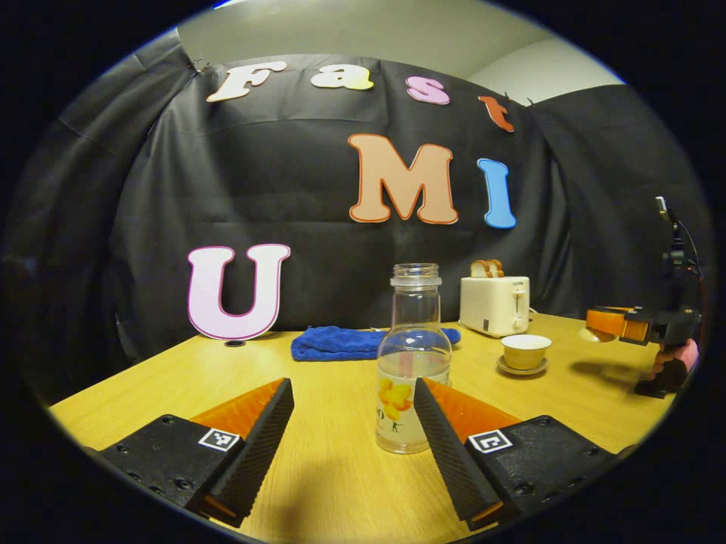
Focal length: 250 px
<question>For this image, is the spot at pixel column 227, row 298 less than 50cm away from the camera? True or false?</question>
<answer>false</answer>
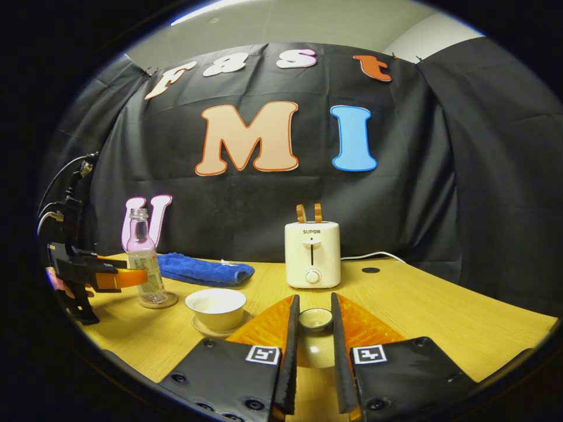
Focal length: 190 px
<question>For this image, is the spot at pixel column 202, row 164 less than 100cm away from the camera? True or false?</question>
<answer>true</answer>
